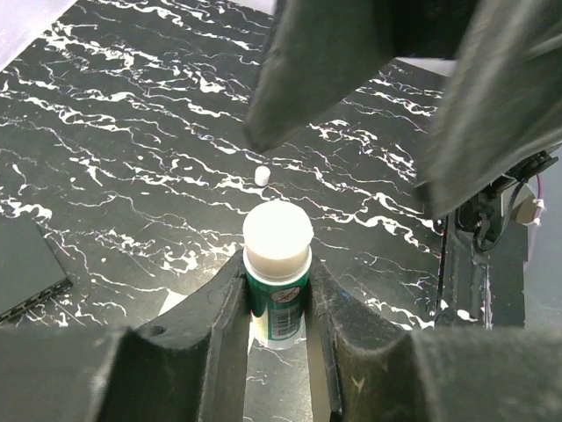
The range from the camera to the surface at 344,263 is 19.8 inches.
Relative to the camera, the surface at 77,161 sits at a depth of 20.2 inches.
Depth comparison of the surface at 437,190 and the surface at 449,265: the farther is the surface at 449,265.
